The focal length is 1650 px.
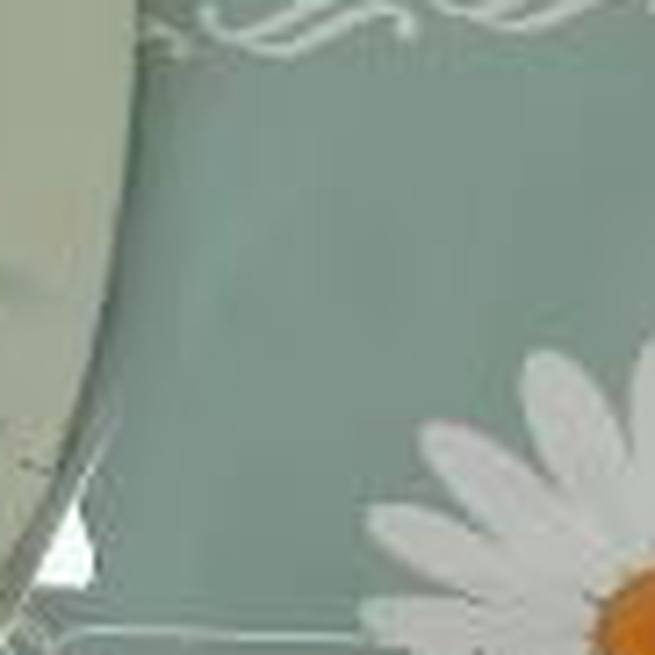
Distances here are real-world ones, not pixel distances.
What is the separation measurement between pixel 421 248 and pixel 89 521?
92 mm

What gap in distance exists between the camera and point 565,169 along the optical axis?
24.6 centimetres

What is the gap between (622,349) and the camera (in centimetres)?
25.7

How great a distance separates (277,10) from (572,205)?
0.053 metres

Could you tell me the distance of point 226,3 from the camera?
0.249 m

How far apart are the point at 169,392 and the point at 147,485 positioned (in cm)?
2.2

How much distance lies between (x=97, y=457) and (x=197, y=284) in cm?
4.5

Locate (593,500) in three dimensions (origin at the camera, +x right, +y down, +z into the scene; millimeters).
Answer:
(44, 28, 273)

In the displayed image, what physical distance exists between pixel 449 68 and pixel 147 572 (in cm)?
12.0

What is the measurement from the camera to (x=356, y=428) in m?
0.280

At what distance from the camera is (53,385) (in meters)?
0.294

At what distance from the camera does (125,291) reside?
0.279m

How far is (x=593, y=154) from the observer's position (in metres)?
0.243

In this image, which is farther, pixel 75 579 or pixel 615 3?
pixel 75 579

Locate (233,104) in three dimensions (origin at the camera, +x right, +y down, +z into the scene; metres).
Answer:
(-0.015, -0.035, 0.257)

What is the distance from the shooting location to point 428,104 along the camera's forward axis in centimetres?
24.7

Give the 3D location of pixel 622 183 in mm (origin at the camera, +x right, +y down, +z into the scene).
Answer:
(43, -21, 244)

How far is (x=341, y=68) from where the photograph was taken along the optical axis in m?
0.249

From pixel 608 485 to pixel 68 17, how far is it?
114 mm
